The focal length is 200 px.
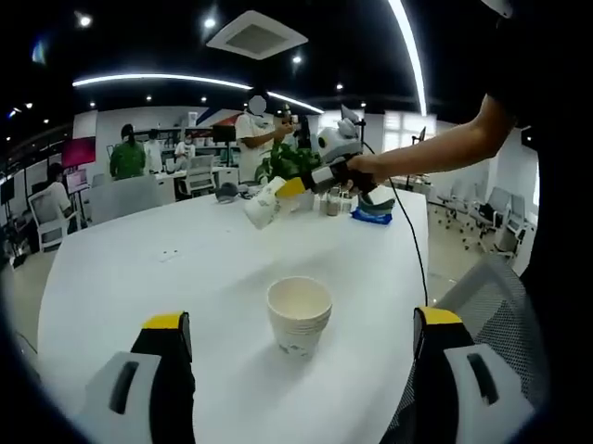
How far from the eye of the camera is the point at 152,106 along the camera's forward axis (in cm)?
343.2

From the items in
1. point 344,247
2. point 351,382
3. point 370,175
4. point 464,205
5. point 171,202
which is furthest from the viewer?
point 464,205

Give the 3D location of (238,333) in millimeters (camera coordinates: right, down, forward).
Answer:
(-92, 174, 262)

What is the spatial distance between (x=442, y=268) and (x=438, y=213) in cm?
273.6

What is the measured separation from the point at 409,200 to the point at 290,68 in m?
3.668

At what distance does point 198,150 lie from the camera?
470.4cm

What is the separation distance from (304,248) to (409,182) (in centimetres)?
296.7

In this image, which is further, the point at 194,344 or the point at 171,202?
the point at 171,202

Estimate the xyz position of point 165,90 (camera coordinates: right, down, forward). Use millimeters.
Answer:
(-3281, -3264, 3216)

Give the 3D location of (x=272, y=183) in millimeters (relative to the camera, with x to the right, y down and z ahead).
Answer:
(-44, -71, 352)

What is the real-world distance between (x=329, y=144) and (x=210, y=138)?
585.3cm

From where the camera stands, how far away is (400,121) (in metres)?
4.423

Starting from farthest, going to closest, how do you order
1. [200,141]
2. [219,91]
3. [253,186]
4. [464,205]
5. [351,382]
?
[200,141]
[219,91]
[464,205]
[253,186]
[351,382]

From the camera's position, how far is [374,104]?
4.654 m

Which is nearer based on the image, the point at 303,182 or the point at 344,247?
the point at 303,182

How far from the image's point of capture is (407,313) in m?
0.295

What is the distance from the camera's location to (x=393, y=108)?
14.346 feet

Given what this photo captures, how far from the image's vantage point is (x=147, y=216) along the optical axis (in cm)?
74.9

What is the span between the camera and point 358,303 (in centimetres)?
33.5

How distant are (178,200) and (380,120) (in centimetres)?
543.2

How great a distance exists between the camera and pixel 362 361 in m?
0.216

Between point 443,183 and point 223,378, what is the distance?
551.4 cm

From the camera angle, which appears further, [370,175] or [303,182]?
[370,175]
